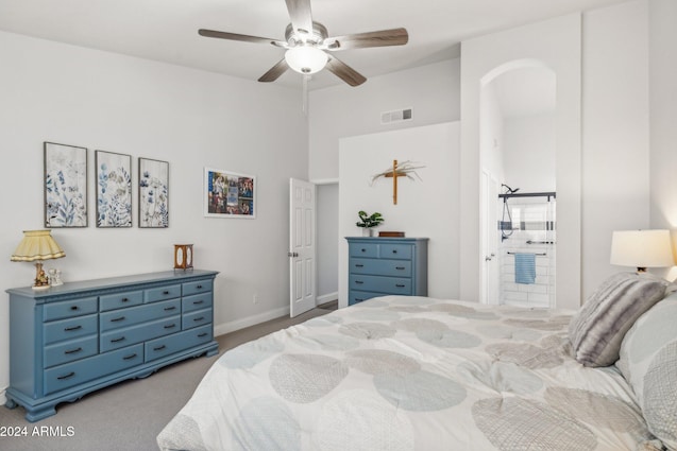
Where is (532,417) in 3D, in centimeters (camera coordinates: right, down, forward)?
(57, 56, 110)

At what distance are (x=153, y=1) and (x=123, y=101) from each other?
111 centimetres

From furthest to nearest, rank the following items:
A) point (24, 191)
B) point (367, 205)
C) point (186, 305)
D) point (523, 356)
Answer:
point (367, 205) → point (186, 305) → point (24, 191) → point (523, 356)

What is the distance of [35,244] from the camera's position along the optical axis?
2.80 metres

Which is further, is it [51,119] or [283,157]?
[283,157]

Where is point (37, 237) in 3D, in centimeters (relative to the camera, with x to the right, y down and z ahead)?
(-225, 9, 282)

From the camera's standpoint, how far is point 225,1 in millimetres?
2948

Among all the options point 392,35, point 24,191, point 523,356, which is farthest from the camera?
point 24,191

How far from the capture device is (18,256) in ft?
9.03

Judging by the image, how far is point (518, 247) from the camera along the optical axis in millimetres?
5644

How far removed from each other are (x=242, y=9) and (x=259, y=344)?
2.72m

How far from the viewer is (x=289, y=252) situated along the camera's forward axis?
204 inches

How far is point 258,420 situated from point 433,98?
4413 mm

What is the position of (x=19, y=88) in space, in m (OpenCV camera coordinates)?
(-2.50, -1.07, 2.95)

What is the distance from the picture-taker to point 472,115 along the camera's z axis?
12.8 feet

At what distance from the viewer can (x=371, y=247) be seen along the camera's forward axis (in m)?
4.34

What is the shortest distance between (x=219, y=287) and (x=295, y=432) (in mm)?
3466

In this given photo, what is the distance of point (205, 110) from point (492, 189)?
380 cm

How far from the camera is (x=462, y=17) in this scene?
134 inches

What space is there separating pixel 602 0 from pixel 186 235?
4.50 meters

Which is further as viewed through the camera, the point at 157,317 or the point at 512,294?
the point at 512,294

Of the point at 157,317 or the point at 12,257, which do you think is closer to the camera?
the point at 12,257

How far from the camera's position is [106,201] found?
3456 millimetres
